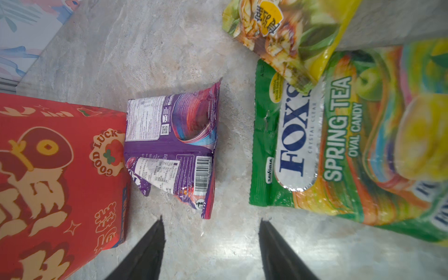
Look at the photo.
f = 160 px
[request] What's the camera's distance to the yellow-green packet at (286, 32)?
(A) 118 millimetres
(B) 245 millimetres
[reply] A
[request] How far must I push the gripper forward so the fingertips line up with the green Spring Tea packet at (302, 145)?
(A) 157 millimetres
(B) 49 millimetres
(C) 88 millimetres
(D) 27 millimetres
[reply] B
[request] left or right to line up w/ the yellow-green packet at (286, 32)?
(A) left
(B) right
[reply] B
